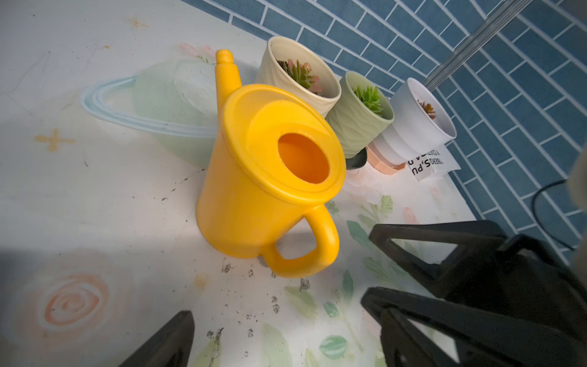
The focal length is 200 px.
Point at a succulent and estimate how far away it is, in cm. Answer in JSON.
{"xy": [298, 72], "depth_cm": 25.5}
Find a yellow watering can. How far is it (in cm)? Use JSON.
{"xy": [276, 170], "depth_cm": 11.9}
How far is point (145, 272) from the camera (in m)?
0.166
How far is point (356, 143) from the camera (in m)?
0.337
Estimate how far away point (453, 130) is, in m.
0.380
